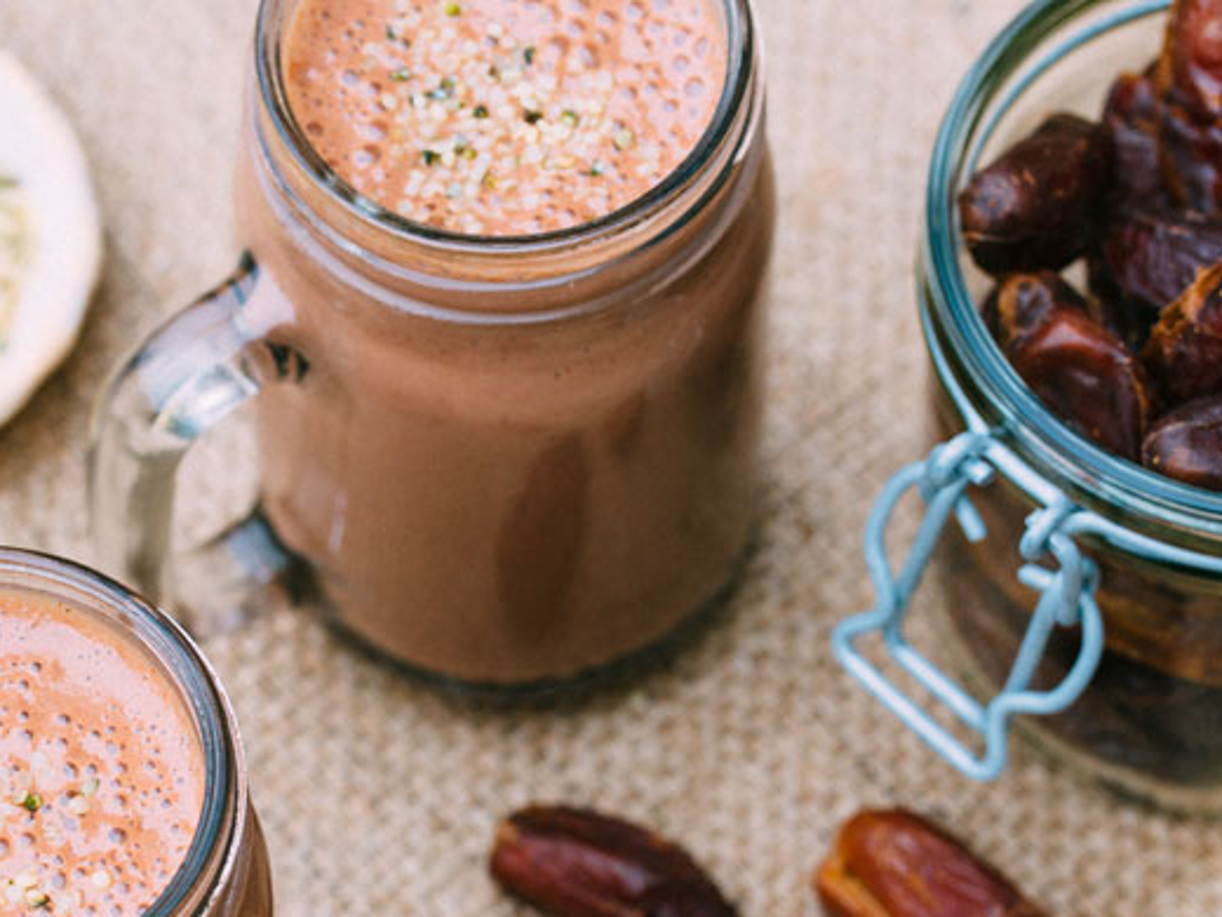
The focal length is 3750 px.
Is the mason jar handle at (163, 438) small enough across to fit a 4 centimeters opening? Write 1 for yes and 0 for no. -> 1
To pick up the blue wire clasp, how wide is it across? Answer in a sentence. -> I'd say 3.7 centimeters.
